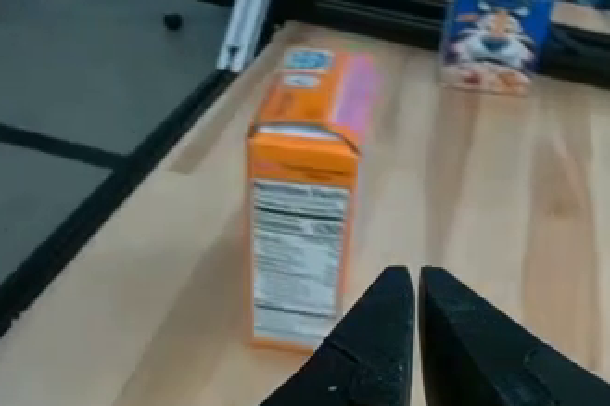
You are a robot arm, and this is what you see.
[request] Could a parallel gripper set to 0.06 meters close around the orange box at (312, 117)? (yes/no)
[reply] yes
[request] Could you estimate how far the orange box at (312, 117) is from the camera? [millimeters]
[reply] 213 millimeters.
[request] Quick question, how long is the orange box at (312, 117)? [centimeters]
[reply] Probably 13.7 centimeters.
